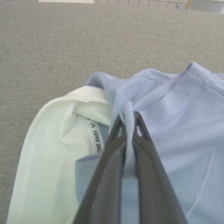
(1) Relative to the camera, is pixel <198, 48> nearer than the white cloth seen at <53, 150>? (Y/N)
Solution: N
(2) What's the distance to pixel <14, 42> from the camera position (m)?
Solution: 0.214
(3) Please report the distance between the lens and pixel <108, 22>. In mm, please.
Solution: 250
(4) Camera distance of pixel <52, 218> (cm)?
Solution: 12.9
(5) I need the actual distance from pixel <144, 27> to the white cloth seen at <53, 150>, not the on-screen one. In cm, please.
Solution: 22.6
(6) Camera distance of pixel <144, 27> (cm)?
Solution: 24.9
